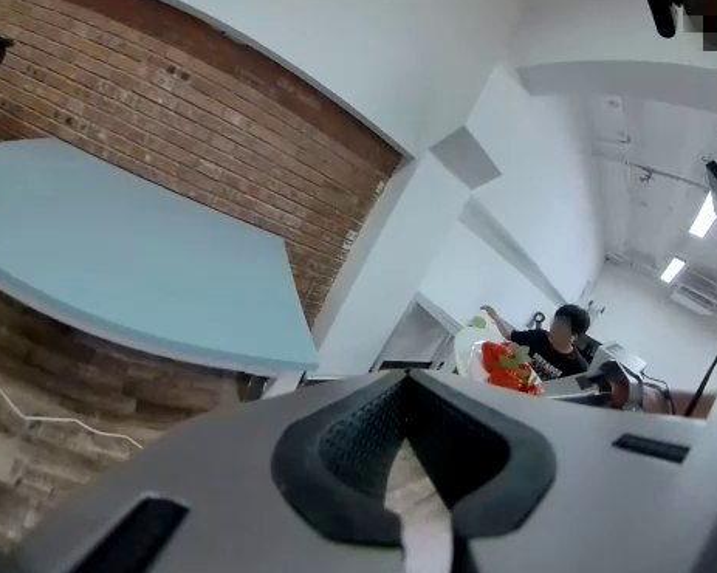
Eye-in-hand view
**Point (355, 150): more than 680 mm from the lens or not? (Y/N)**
Y

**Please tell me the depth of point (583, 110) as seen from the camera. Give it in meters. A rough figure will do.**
Estimated at 1.25 m.

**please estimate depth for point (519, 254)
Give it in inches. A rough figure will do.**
Point (519, 254) sits about 69 in away.

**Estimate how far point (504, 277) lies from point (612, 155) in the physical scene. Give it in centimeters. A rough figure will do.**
Roughly 205 cm in a straight line.

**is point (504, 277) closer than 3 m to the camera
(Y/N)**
Y

